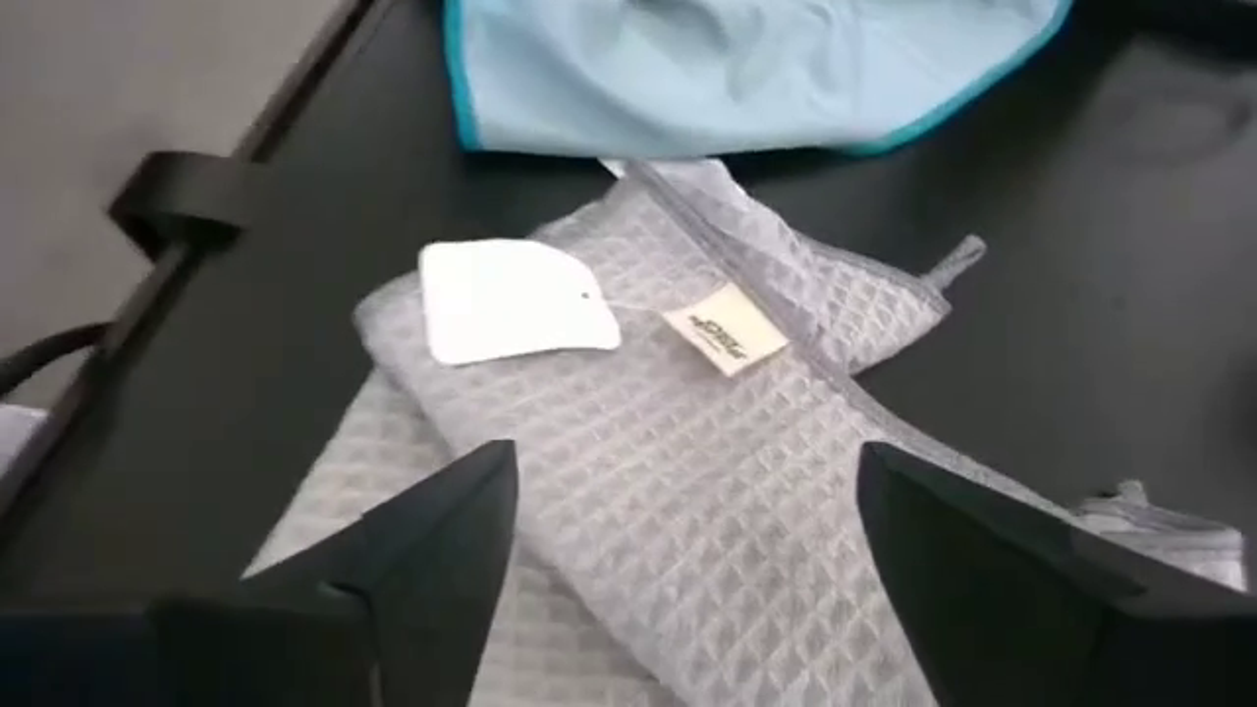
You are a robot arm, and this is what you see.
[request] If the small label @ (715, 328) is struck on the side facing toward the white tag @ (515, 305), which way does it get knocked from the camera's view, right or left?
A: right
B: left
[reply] A: right
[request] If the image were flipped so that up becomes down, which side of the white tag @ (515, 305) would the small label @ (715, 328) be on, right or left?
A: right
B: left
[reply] A: right
